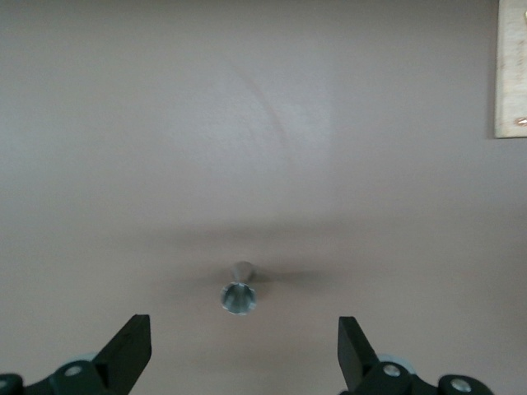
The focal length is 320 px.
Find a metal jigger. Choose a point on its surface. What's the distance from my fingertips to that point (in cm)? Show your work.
Where the fingertips would meet: pixel (246, 321), depth ≈ 16.4 cm
Metal jigger: pixel (239, 296), depth ≈ 46.2 cm
Forward = object depth - fingertip depth = 46.2 - 16.4 = 29.8 cm
Right of the fingertips ≈ -2.9 cm
Down from the fingertips ≈ 7.7 cm
Distance = √(forward² + right² + down²) = √(29.8² + (-2.9)² + 7.7²) = 30.9 cm
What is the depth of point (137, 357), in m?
0.138
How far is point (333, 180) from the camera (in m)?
0.543
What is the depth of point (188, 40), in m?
0.512
